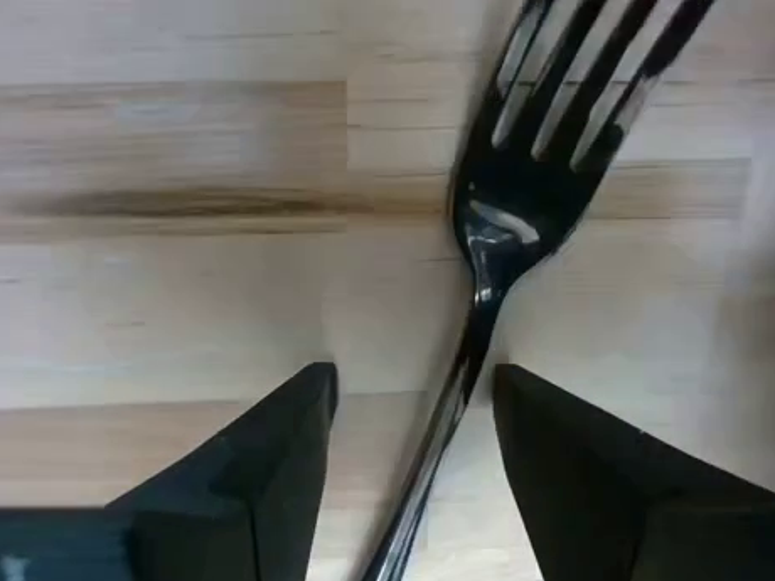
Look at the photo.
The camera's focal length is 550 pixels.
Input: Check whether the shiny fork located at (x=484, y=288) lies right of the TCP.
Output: yes
